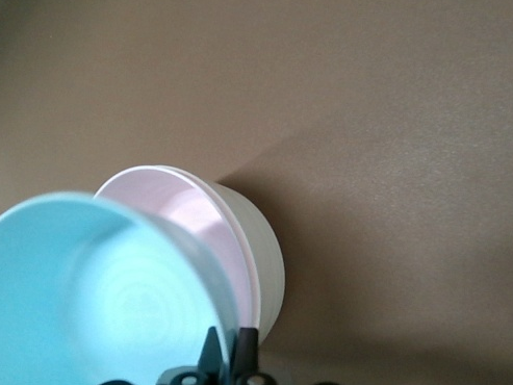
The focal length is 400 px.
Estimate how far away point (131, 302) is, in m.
0.187
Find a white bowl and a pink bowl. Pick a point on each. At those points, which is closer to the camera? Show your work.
White bowl: at (264, 256), depth ≈ 19.9 cm
Pink bowl: at (179, 210), depth ≈ 24.3 cm
Comparison: 19.9 < 24.3
Answer: white bowl
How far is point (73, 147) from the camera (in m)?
0.332
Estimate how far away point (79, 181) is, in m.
0.327
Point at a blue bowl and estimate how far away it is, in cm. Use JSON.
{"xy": [81, 312], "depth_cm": 19.0}
